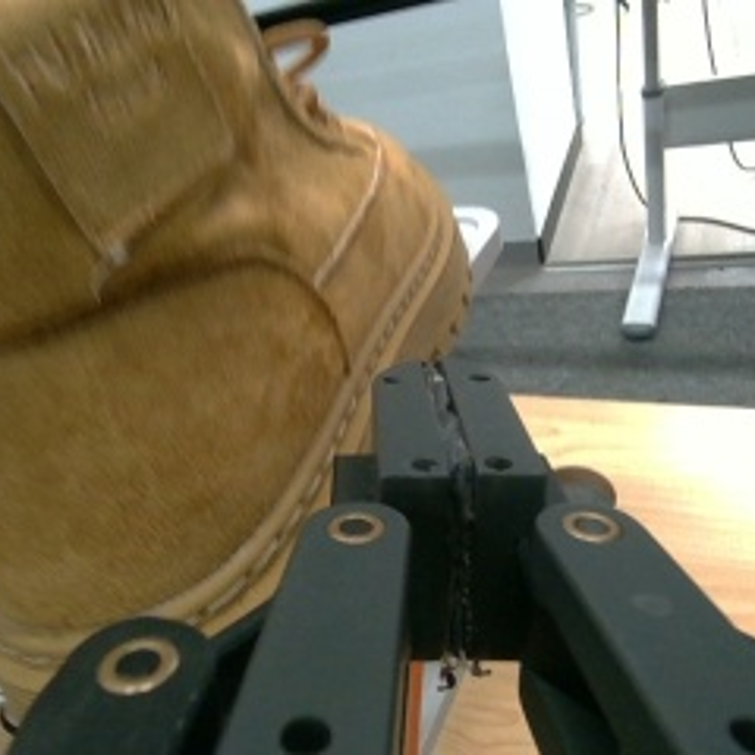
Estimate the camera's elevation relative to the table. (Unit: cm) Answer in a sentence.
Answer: It's 31.1 centimeters up.
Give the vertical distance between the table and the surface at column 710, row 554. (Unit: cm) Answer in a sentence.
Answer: Its height is 0.0 centimeters.
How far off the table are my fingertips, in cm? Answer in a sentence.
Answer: The tips are 24.0 centimeters up.
